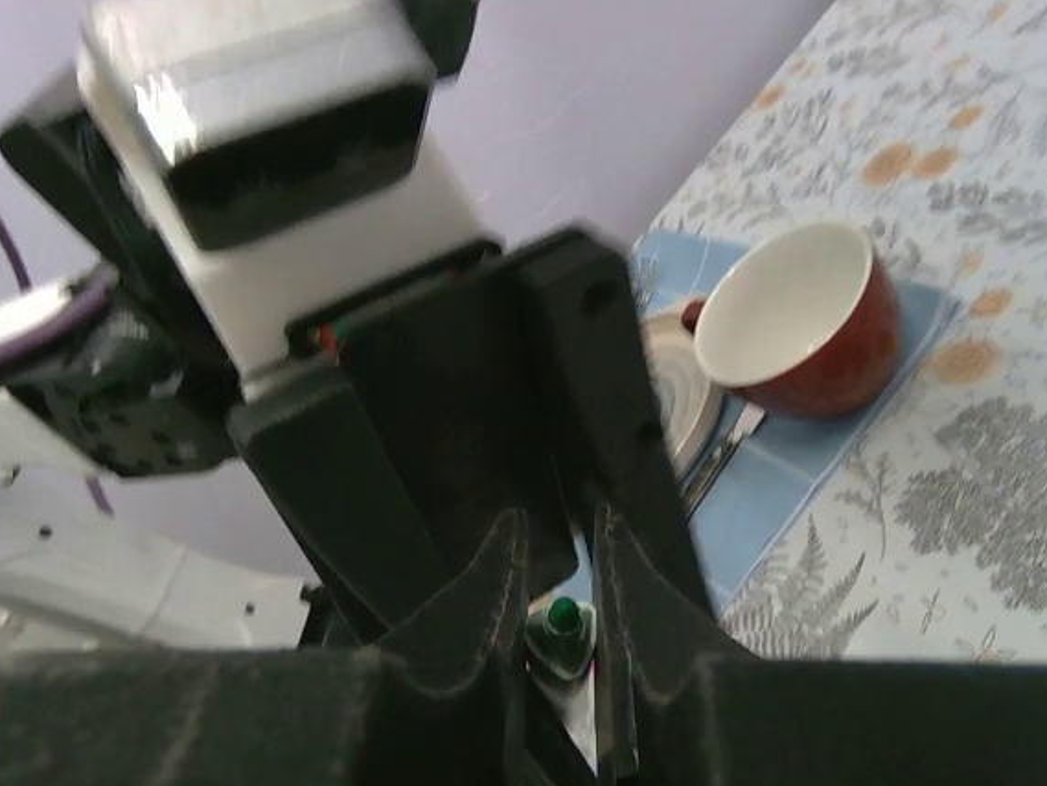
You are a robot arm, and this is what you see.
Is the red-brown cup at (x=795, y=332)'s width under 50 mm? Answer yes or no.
No

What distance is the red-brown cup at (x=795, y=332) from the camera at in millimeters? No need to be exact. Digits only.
448

